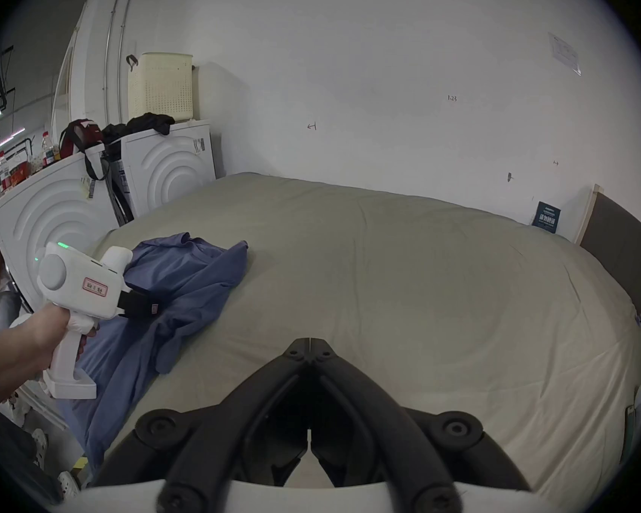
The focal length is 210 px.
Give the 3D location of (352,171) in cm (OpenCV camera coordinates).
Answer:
(15.6, -40.9, 98.0)

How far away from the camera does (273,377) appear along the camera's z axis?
7.3cm

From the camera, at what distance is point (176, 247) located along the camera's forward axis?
434 millimetres

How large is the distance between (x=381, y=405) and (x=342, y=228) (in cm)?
51.6

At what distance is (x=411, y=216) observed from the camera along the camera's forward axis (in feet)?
2.130

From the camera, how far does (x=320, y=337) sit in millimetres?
288

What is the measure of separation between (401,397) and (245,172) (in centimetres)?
120.1

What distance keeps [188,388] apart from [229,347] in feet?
0.273

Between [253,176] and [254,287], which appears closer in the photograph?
[254,287]

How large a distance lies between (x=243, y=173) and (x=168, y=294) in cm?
95.1

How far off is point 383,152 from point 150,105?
4.156ft

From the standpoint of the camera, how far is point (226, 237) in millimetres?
508

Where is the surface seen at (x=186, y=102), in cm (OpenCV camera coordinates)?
(-81.8, -94.1, 90.6)

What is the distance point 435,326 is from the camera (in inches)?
11.64

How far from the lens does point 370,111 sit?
0.794 m

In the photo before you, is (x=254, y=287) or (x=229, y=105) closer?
(x=254, y=287)

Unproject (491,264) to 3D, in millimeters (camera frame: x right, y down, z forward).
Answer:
(430, 26, 429)

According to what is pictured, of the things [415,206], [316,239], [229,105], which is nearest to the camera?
[316,239]

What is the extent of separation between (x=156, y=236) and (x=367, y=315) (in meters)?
0.606

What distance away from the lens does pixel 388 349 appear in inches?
10.60

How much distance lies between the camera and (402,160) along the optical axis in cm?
86.5

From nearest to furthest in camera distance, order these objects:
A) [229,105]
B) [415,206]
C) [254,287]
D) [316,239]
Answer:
[254,287] < [316,239] < [415,206] < [229,105]

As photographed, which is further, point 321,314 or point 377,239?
point 377,239
